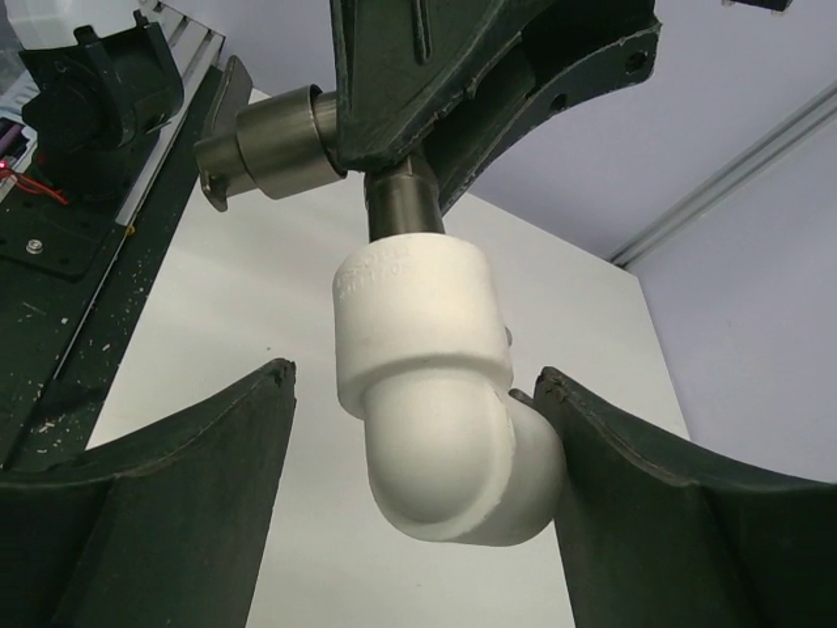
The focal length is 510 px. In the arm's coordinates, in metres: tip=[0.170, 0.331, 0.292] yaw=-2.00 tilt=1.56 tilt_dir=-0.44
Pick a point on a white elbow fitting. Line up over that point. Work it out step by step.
White elbow fitting: pixel (466, 463)
Spot straight below the gripper: (195, 565)
Error right in the picture ~ -0.014 m (measured in the arm's xy plane; from this camera angle, the point appears right of the landing spot)
Error up in the picture ~ -0.045 m (measured in the arm's xy plane; from this camera angle, the point appears above the landing spot)
Picture right, in the arm's axes = (cos(yaw), sin(yaw)) = (cos(-2.00), sin(-2.00)) = (-0.416, -0.909)
Picture up, in the arm's axes = (-sin(yaw), cos(yaw)) = (0.909, -0.416)
Move = error right * picture right + error up * picture up = -0.014 * (-0.416, -0.909) + (-0.045) * (0.909, -0.416) = (-0.035, 0.031) m
New position = tip + move = (0.170, 0.331) + (-0.035, 0.031) = (0.135, 0.362) m
Distance to move = sqrt((-0.035)**2 + 0.031**2) = 0.047 m
Lined up before moving (within 0.02 m)? 0.047 >= 0.02, so no
